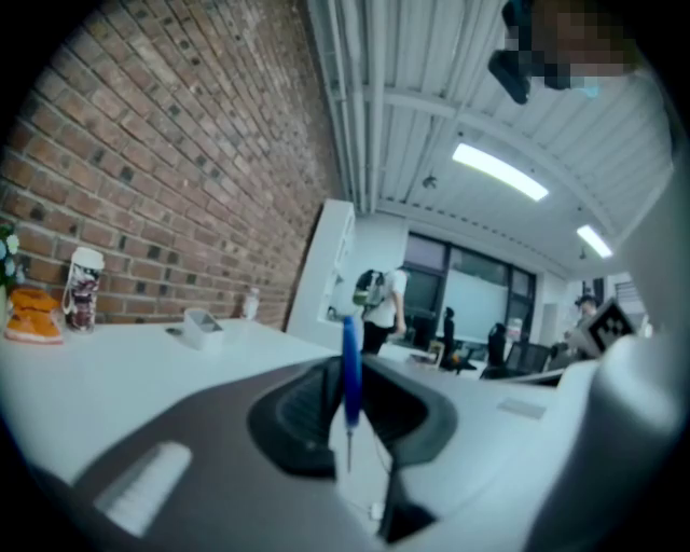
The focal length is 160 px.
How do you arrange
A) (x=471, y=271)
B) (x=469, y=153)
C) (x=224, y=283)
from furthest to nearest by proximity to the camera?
(x=471, y=271) > (x=469, y=153) > (x=224, y=283)

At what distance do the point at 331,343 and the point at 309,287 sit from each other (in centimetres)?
51.4

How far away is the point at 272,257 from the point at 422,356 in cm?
242.9

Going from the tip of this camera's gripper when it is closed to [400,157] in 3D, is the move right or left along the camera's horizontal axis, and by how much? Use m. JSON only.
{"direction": "right", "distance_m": 0.709}

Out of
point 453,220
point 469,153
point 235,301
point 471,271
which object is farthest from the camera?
point 471,271

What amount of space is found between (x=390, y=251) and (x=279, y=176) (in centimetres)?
215.2

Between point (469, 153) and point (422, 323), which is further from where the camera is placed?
point (422, 323)

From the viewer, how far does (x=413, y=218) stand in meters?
2.703

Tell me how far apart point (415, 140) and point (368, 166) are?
0.660m

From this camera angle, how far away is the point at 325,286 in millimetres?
1388

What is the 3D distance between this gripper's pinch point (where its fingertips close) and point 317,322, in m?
1.300

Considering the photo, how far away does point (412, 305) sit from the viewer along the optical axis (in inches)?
115.84

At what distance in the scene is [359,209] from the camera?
2679mm

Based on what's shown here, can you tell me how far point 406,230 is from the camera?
271.2 centimetres

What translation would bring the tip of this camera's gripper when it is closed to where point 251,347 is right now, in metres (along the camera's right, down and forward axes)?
(-0.354, 0.206, 0.406)

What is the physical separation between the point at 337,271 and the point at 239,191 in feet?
3.810

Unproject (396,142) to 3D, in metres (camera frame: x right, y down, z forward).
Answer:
(0.605, -1.635, 1.601)

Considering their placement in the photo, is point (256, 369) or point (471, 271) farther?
point (471, 271)

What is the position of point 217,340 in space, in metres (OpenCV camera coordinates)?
(-0.394, 0.194, 0.400)

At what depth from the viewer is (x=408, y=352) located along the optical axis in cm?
234.6

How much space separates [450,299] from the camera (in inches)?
112.87

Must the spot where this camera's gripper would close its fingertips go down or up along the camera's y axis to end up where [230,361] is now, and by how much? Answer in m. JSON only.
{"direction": "down", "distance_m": 0.192}

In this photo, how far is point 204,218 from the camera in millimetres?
482

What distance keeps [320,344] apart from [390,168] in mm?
2417

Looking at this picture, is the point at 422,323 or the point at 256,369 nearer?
the point at 256,369

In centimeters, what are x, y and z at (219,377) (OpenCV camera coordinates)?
(-30.5, 24.3, 29.3)

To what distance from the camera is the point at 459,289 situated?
2.887 meters
